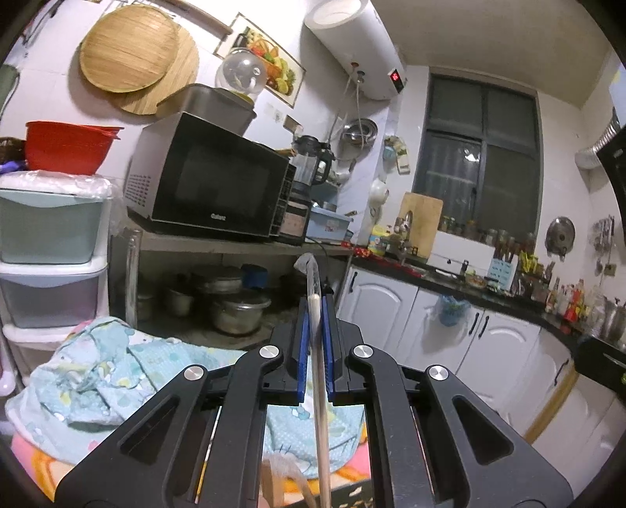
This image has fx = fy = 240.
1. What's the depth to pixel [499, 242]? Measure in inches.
Its depth is about 56.0 inches.
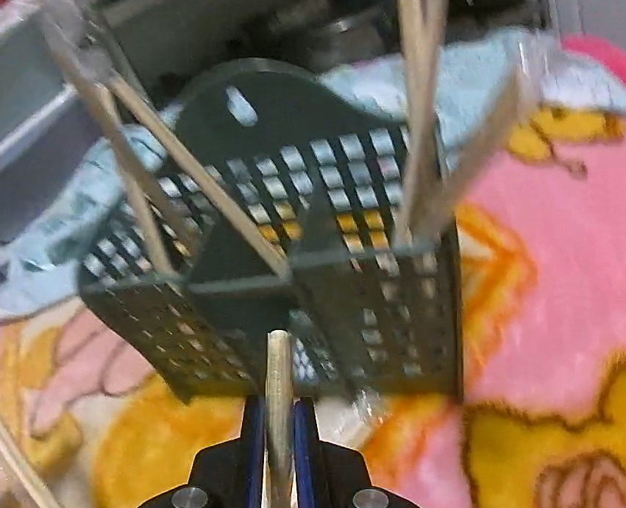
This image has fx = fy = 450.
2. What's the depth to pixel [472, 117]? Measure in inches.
Its depth is about 14.7 inches.
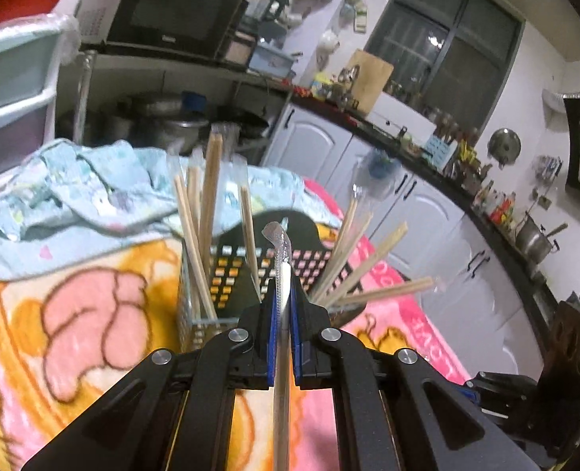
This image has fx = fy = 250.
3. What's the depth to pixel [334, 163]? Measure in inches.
Its depth is about 54.4 inches.
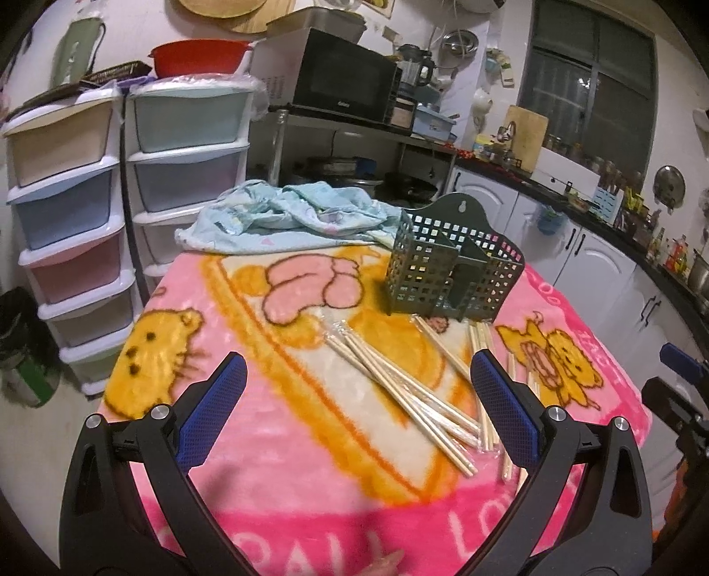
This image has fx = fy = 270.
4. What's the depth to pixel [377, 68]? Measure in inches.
Its depth is about 28.3 inches.
